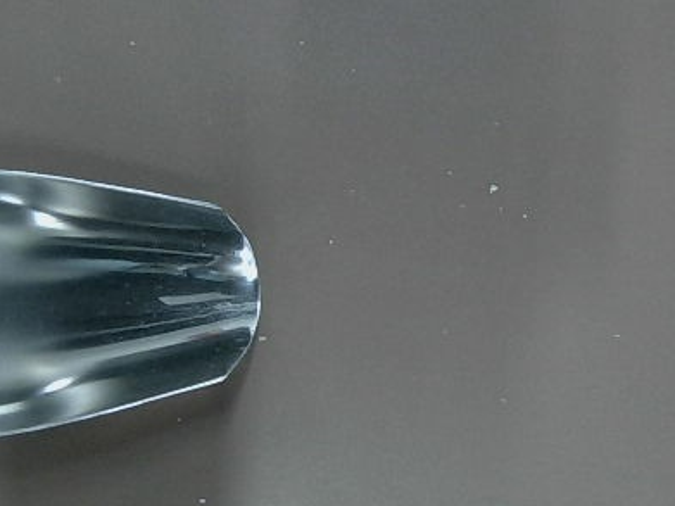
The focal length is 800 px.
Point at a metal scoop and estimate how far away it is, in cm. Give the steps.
Location: (2, 303)
Opposite edges: (32, 175), (32, 429)
Apparent size = 429 − 175 = 254 px
True size ≈ 9.7 cm
Depth = focal length × true size ÷ apparent size = 800 × 9.7 ÷ 254 = 30.6 cm
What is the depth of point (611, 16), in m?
0.334
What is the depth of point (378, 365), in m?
0.334
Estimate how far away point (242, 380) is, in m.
0.333
